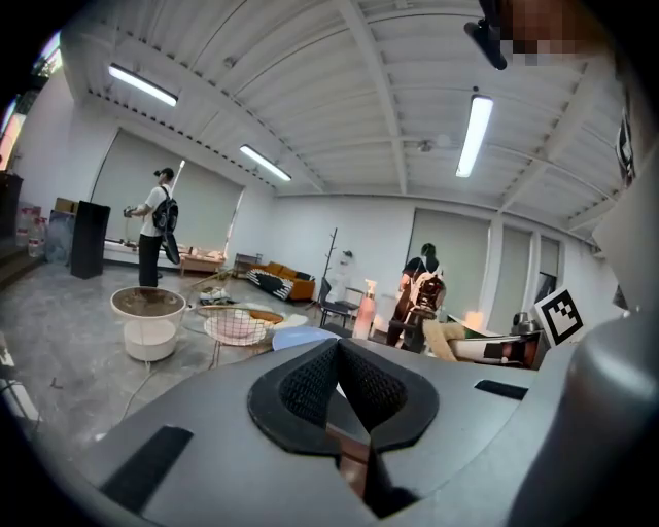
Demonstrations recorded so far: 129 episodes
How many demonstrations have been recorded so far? 129 episodes
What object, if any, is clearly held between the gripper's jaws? No object is clearly held between the jaws.
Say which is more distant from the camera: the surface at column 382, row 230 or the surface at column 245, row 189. surface at column 245, row 189
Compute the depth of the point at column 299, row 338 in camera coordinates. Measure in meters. 0.50
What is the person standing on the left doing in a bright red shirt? The shirt of the person standing on the left is white, not bright red.
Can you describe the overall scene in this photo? A wide fisheye view shows a bright room with white walls, a white beamed ceiling and a grey floor, seen from behind a dark gripper. Two people are in the room, along with an orange sofa, chairs, a coat rack and round tables. Long ceiling lights are on, and shades cover most of the windows.
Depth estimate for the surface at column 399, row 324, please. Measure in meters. 0.58
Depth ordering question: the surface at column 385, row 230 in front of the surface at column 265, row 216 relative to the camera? Yep.
